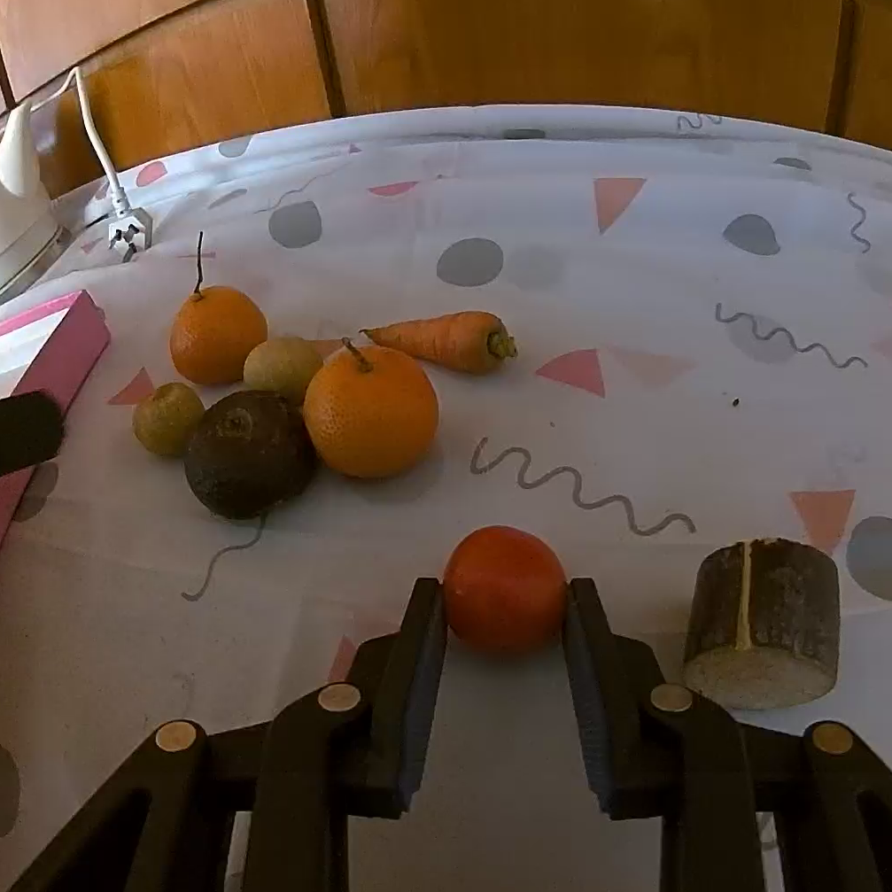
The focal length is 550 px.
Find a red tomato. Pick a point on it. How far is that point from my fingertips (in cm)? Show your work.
Where the fingertips would meet: pixel (507, 597), depth ≈ 12.9 cm
Red tomato: pixel (505, 596), depth ≈ 11.1 cm
Forward = object depth - fingertip depth = 11.1 - 12.9 = -1.8 cm
Right of the fingertips ≈ -0.1 cm
Down from the fingertips ≈ -0.5 cm
Distance = √(forward² + right² + down²) = √((-1.8)² + (-0.1)² + (-0.5)²) = 1.9 cm
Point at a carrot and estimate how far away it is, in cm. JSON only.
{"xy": [448, 339], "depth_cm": 18.0}
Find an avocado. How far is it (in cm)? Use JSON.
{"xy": [248, 453], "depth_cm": 14.2}
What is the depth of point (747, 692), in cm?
10.0
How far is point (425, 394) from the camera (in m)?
0.150
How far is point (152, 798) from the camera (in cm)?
5.0
